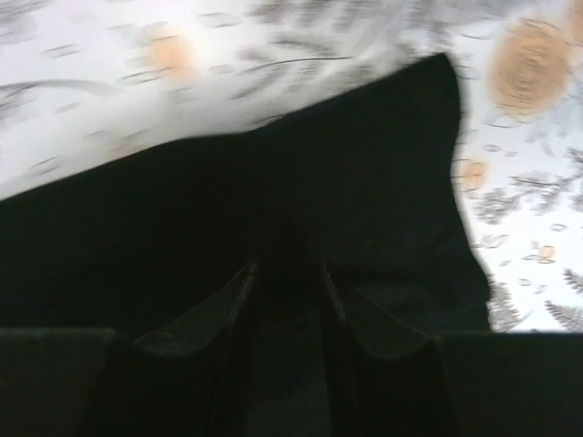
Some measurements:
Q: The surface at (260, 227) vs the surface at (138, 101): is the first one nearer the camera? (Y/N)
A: N
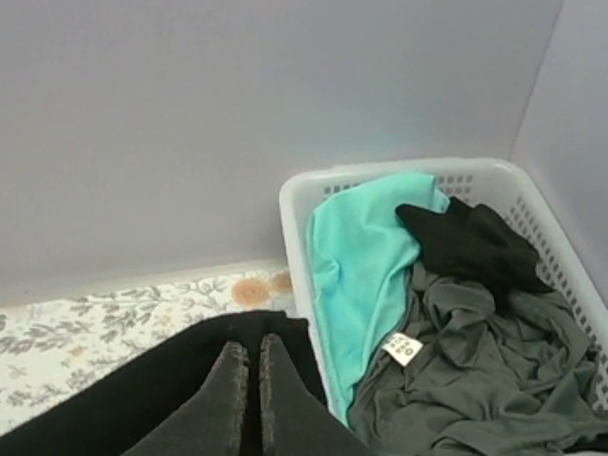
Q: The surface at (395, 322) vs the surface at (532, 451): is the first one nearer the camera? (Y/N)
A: N
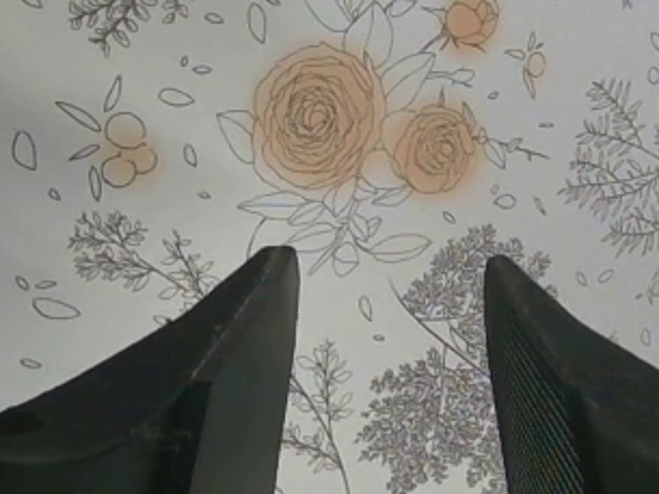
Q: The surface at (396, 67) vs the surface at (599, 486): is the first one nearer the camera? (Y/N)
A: N
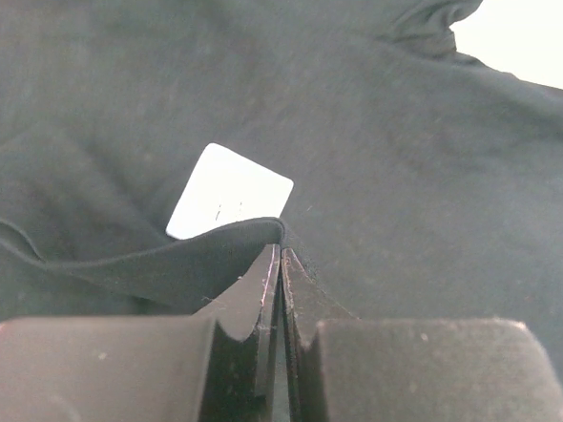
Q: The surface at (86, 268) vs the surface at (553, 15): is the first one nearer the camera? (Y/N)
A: Y
